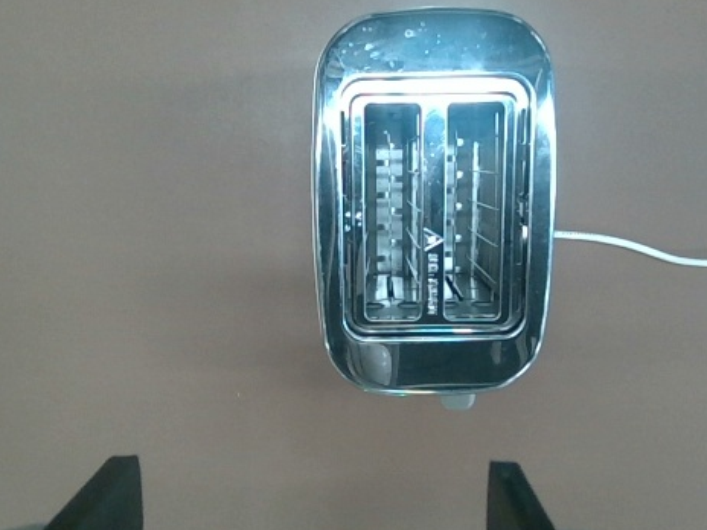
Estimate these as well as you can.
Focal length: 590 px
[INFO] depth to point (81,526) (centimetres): 11.8
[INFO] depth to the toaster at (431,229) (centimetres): 37.9
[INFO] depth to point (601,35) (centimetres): 52.8
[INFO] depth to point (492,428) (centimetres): 59.3
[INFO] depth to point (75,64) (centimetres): 54.2
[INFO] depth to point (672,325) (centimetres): 57.1
